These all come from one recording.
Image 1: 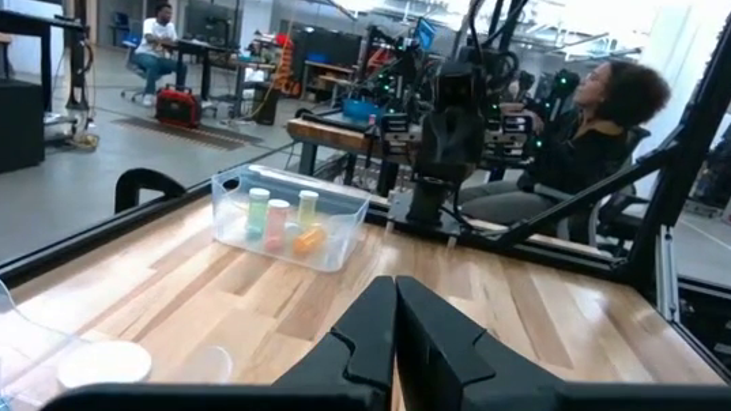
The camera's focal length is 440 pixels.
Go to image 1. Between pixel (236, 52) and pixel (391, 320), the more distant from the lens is pixel (236, 52).
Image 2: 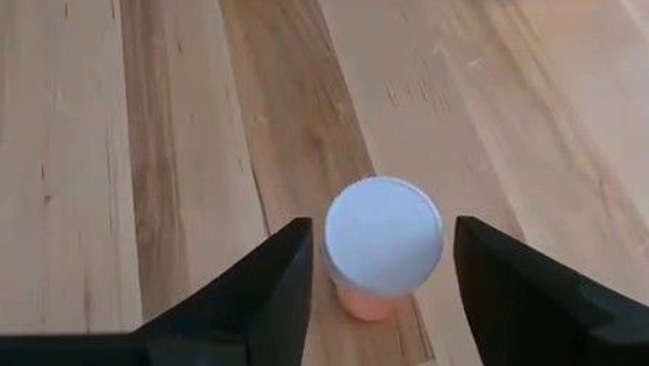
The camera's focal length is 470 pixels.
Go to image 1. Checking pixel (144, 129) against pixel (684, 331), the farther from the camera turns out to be pixel (144, 129).
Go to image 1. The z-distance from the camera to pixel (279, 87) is 4.9 meters.
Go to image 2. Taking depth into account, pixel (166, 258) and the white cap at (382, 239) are 0.1 meters apart.
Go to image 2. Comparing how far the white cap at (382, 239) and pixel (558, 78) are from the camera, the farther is pixel (558, 78).
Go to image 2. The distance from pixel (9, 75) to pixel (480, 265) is 0.2 meters.
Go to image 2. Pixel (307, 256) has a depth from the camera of 0.1 meters.
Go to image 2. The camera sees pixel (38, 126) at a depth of 0.2 meters.
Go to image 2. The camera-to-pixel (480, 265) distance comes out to 0.1 meters.
